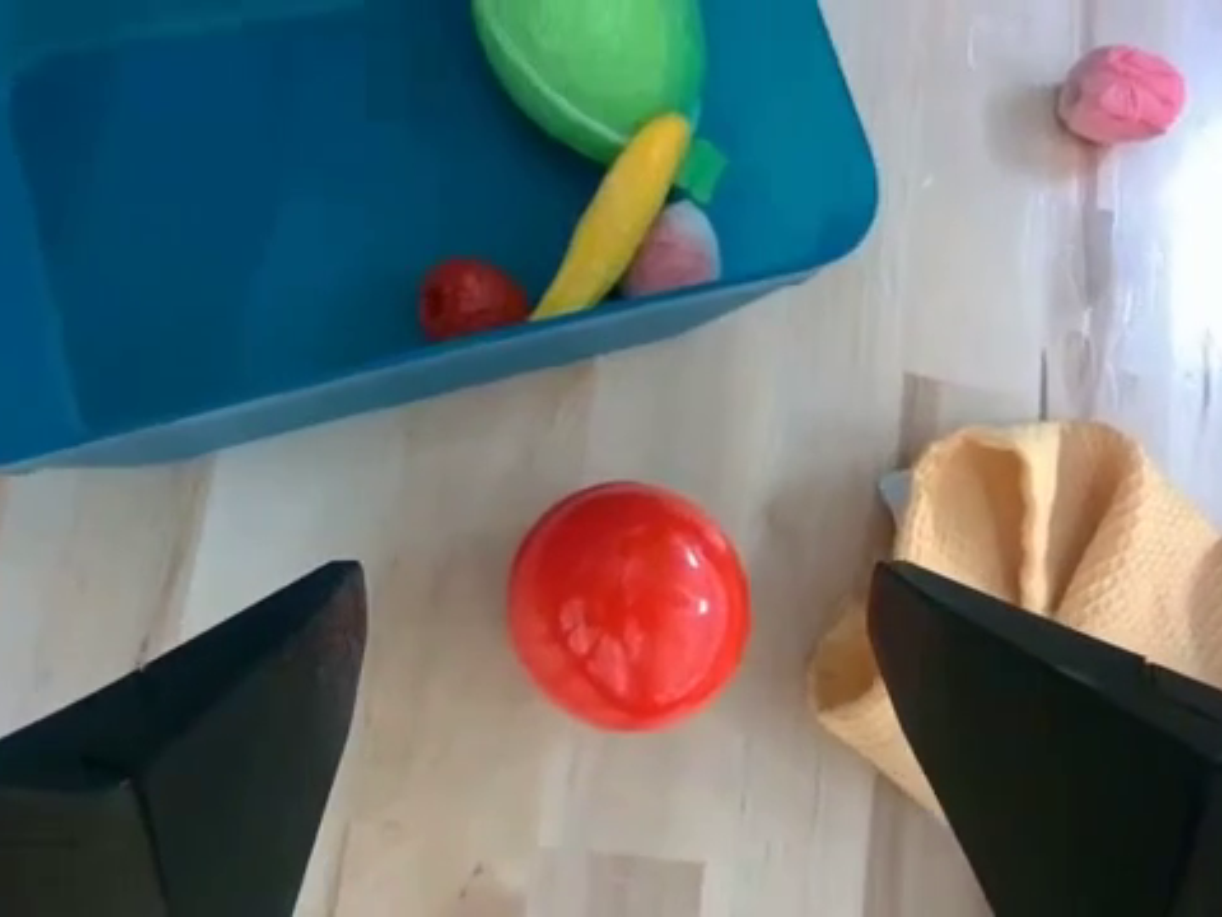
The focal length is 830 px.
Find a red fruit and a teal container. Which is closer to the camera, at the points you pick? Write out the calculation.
Red fruit: pixel (627, 604), depth ≈ 17.3 cm
Teal container: pixel (136, 230), depth ≈ 20.3 cm
Compare the depths: 17.3 < 20.3
Closer: red fruit
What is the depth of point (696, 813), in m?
0.207
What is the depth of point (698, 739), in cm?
21.0
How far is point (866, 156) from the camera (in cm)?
16.4
